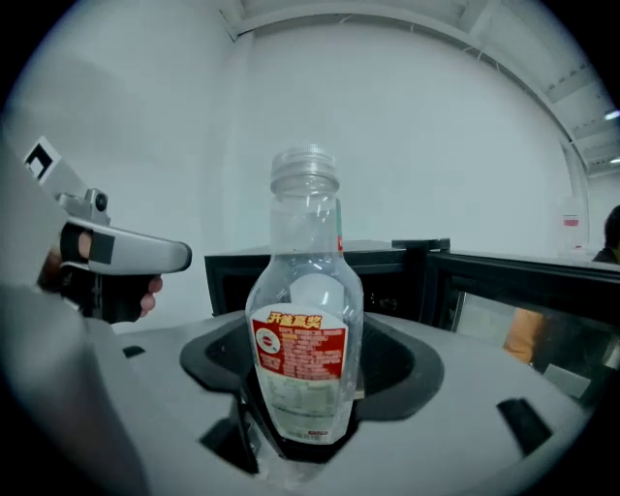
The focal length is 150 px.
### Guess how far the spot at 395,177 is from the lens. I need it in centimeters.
49.0cm

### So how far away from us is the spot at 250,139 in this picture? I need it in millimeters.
546mm

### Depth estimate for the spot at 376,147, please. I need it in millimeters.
489mm

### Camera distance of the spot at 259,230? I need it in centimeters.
57.8cm

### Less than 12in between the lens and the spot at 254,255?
yes

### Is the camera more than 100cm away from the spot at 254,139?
no

